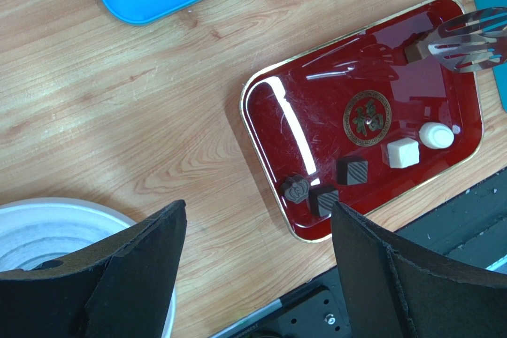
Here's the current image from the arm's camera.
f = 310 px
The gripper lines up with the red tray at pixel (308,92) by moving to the right.
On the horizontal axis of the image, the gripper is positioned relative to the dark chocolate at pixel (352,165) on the left.
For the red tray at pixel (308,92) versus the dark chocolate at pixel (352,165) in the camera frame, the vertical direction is up.
